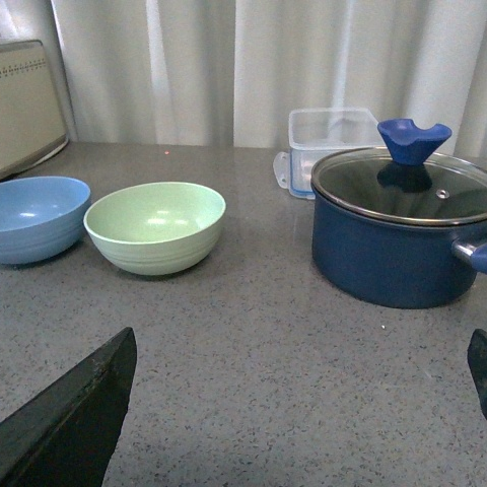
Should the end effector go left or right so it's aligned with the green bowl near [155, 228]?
left

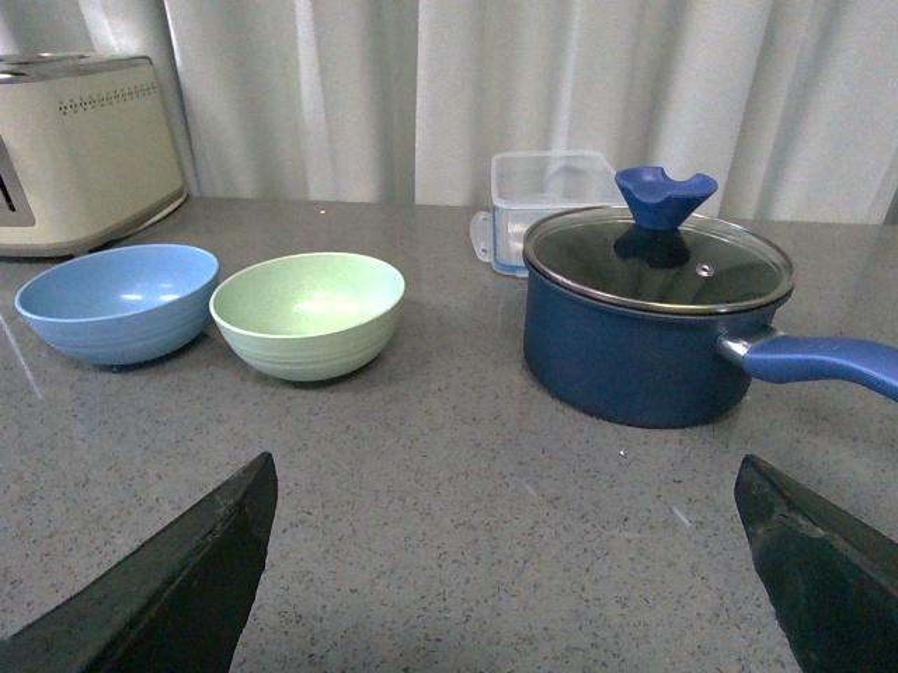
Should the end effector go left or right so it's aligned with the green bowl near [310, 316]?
left

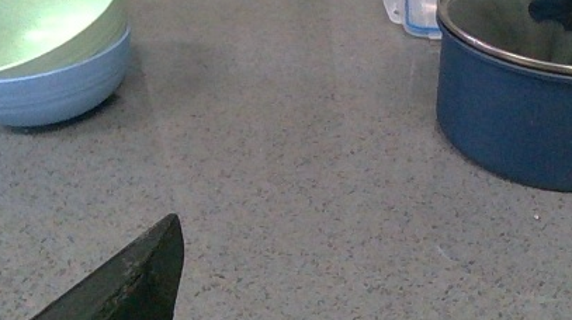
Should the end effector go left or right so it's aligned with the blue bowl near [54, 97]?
left

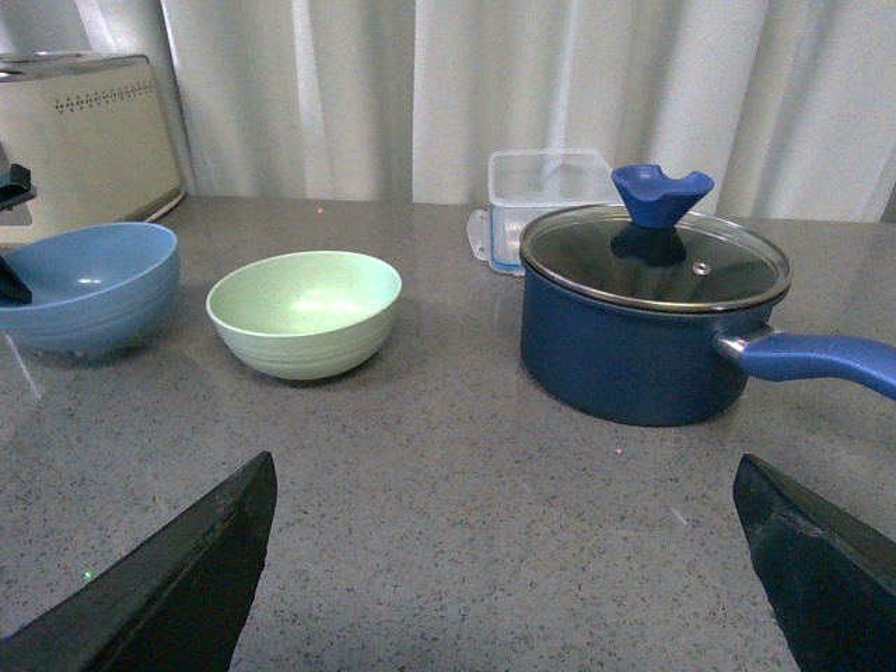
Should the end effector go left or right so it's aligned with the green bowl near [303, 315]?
left

